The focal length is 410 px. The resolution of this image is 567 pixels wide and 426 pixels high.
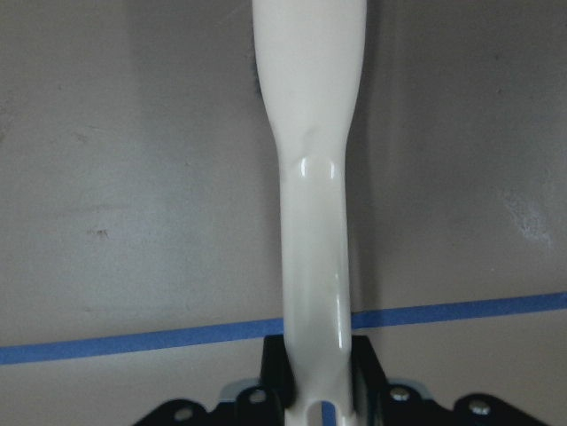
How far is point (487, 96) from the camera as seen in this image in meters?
0.196

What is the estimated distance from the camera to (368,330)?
218 millimetres

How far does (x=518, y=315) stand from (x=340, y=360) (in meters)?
0.136

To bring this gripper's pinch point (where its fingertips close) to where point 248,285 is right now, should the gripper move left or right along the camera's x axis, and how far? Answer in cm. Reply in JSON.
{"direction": "left", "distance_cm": 3.0}

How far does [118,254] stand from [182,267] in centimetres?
3.2

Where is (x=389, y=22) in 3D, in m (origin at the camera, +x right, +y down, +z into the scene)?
(0.047, -0.086, 0.185)

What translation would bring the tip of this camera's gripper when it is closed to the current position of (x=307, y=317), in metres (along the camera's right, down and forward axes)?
(-0.004, -0.022, -0.018)

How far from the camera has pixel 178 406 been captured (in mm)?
106

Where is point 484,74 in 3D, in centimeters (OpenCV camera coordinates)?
(9.3, -6.5, 19.3)

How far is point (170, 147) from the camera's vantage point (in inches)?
7.54

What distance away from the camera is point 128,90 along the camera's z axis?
185 millimetres

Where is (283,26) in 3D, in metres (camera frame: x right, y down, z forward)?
(-0.001, -0.063, 0.139)

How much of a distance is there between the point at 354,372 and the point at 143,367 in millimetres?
122

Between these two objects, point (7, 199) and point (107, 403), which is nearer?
point (7, 199)

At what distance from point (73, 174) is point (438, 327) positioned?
0.653 ft

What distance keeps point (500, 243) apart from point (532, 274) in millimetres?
27

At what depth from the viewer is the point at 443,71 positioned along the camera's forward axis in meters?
0.192

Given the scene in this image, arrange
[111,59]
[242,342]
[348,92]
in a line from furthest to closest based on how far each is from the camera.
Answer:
[242,342]
[111,59]
[348,92]

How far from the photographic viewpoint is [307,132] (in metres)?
0.142

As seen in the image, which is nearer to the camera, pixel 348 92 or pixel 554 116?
pixel 348 92

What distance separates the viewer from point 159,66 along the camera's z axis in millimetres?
183

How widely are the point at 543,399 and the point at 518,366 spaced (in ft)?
0.095

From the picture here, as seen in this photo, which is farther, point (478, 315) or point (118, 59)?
point (478, 315)

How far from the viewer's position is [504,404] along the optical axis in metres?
0.106

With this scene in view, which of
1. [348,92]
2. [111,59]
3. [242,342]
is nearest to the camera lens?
[348,92]

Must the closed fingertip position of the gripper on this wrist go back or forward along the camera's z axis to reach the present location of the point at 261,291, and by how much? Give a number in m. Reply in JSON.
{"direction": "forward", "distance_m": 0.050}

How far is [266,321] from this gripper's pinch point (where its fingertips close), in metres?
0.058
